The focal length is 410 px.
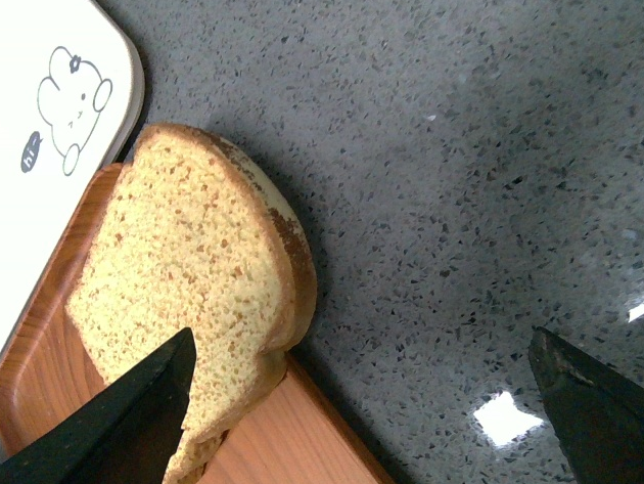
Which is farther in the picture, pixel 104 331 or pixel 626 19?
pixel 104 331

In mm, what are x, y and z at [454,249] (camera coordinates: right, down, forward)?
(44, 2, 136)

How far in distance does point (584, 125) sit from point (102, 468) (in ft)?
0.47

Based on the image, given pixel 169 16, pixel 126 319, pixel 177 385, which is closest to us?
pixel 177 385

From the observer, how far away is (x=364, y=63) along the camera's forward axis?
0.503 feet

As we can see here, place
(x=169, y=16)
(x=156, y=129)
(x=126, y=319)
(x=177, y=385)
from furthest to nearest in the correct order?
(x=169, y=16) > (x=126, y=319) > (x=156, y=129) > (x=177, y=385)

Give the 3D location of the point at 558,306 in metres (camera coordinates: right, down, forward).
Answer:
(0.071, 0.019, 0.121)

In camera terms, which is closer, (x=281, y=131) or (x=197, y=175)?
(x=197, y=175)

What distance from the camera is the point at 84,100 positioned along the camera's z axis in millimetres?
242

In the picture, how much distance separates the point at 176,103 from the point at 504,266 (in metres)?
0.17

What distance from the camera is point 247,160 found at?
145mm

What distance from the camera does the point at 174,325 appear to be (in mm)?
158

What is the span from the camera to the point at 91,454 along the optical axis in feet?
0.20

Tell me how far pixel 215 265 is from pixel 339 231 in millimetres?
49

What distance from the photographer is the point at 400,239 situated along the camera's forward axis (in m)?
0.15

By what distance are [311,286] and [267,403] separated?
0.07 m

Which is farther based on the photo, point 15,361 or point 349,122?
point 15,361

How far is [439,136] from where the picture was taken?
13.9cm

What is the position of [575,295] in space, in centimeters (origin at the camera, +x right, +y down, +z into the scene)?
(7.4, 1.6, 11.9)

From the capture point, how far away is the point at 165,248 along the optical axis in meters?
0.16

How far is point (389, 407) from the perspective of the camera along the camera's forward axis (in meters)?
0.15

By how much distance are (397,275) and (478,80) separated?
2.78 inches

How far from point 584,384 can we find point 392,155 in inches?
3.68
